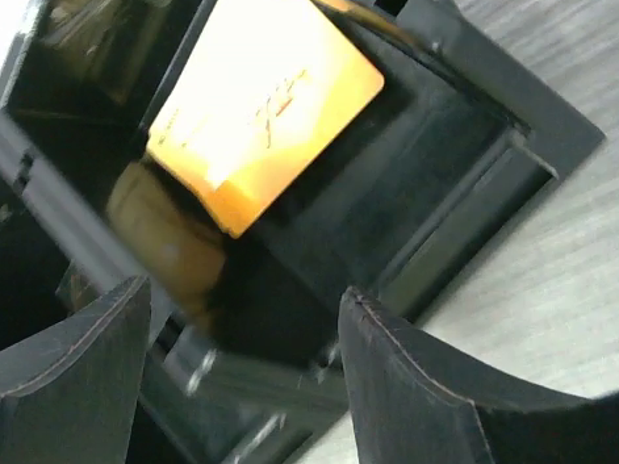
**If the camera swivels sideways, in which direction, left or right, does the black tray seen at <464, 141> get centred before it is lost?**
right

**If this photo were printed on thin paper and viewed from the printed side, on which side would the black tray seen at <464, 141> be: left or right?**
right

